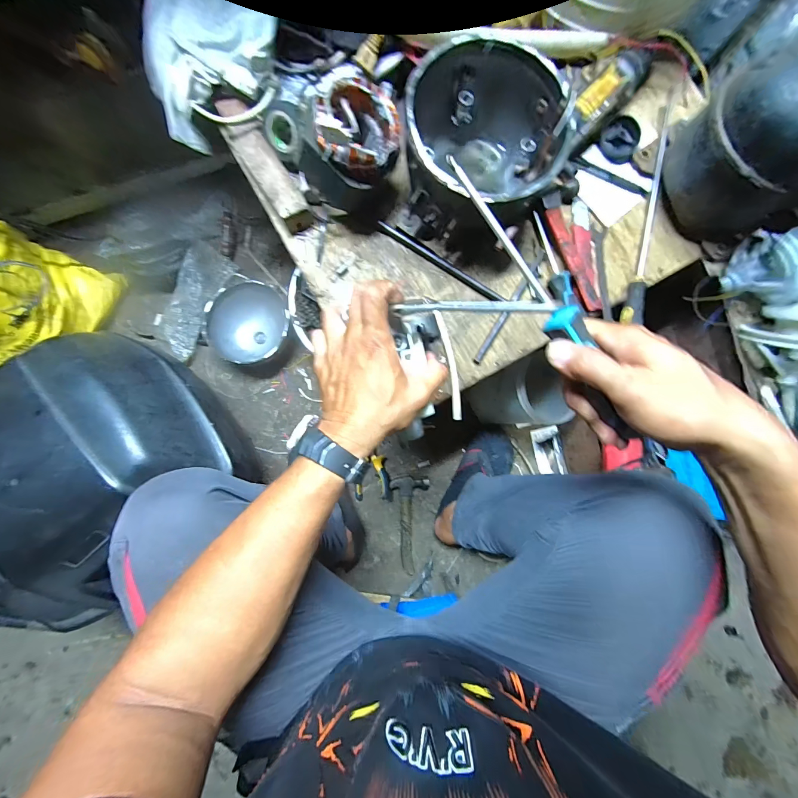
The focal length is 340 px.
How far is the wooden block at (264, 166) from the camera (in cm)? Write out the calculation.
Edges: (223, 100), (300, 231)
True size across the line of sight ≈ 20.1 cm
Size in the image = √((300 − 223)² + (231 − 100)²) = 152 px
Distance = focal length × true size ÷ size in the image = 340 × 20.1 ÷ 152 = 45.0 cm
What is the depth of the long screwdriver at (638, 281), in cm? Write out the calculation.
Edges: (671, 91), (638, 324)
True size across the line of sight ≈ 33.0 cm
Size in the image = √((671 − 638)² + (324 − 91)²) = 235 px
Distance = focal length × true size ÷ size in the image = 340 × 33.0 ÷ 235 = 47.7 cm
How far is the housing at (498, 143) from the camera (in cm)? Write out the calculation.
Edges: (484, 31), (482, 229)
True size across the line of sight ≈ 24.3 cm
Size in the image = √((484 − 482)² + (229 − 31)²) = 198 px
Distance = focal length × true size ÷ size in the image = 340 × 24.3 ÷ 198 = 41.7 cm
